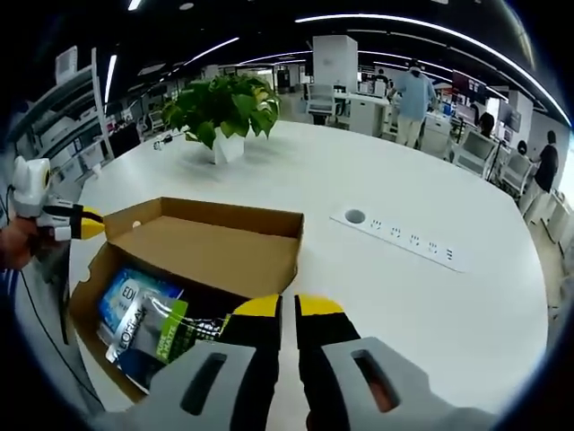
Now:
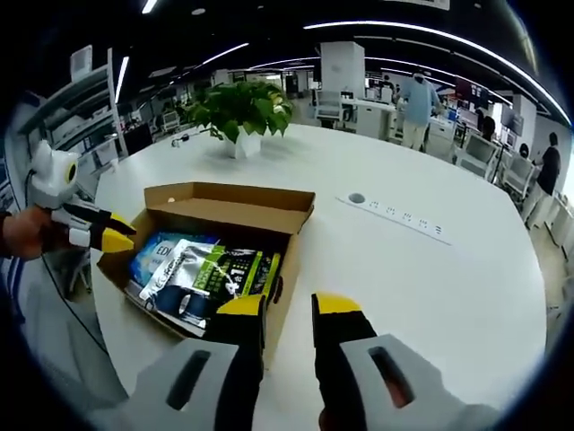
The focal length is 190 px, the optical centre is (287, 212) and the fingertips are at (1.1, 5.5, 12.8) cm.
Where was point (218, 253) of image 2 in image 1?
[181, 310]
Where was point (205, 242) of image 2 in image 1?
[167, 294]
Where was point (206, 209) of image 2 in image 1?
[176, 234]
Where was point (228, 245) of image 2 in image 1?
[190, 301]
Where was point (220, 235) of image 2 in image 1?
[182, 286]
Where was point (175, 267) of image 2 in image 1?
[137, 324]
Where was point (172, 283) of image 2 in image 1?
[135, 346]
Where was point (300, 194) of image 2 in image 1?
[286, 215]
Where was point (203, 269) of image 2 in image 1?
[165, 332]
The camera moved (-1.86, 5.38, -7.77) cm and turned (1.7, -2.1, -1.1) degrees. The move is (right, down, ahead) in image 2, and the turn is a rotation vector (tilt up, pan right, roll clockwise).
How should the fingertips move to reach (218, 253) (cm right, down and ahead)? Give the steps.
In image 1: (181, 310)
Lens distortion: too large to triangulate
Estimated depth ≈ 23.4 cm
Right of the camera ≈ -9.2 cm
Down from the camera ≈ 5.5 cm
From the fingertips = (right, down, depth) - fingertips = (-9.2, 5.5, 23.4) - (1.1, 5.5, 12.8) = (-10.3, 0.0, 10.6) cm
Between the fingers? no
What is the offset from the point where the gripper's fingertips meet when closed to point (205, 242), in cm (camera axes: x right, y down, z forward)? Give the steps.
In image 1: (167, 294)
Lens distortion: too large to triangulate
Estimated depth ≈ 25.5 cm
Right of the camera ≈ -11.9 cm
Down from the camera ≈ 4.5 cm
From the fingertips = (right, down, depth) - fingertips = (-11.9, 4.5, 25.5) - (1.1, 5.5, 12.8) = (-13.0, -1.0, 12.7) cm
Between the fingers? no
